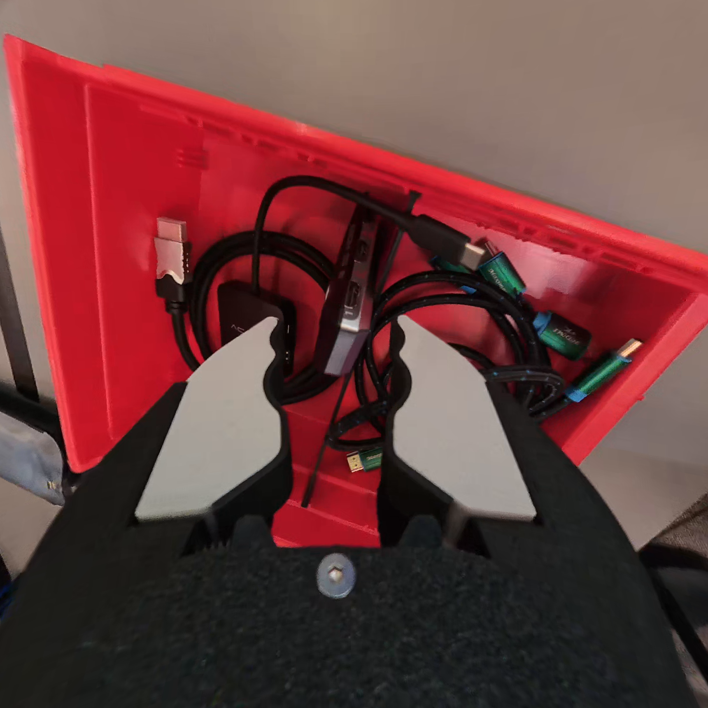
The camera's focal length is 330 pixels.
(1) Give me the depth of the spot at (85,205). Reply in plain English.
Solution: It's roughly 14.4cm from the lens.
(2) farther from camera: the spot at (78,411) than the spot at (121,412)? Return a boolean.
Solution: False
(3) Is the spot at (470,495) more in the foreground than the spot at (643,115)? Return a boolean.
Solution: True
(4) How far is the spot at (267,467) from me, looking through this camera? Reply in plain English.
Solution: I'd say 6.8cm.
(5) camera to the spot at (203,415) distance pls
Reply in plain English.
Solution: The depth is 8.0cm.
